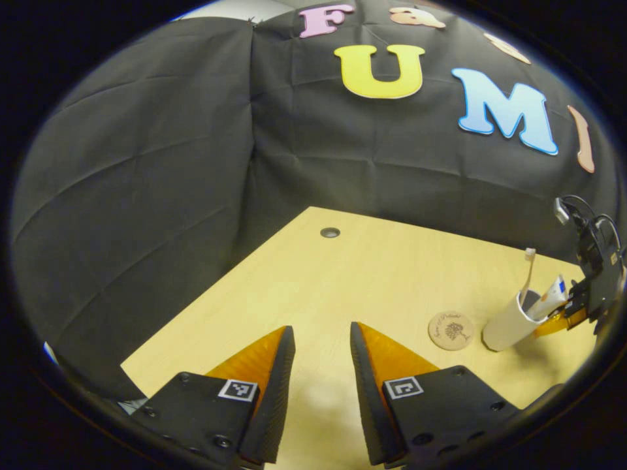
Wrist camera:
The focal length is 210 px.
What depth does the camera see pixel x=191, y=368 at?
249 millimeters
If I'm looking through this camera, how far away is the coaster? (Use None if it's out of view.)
311 millimeters
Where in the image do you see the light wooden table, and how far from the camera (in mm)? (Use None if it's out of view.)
x=320, y=281, 482 millimeters
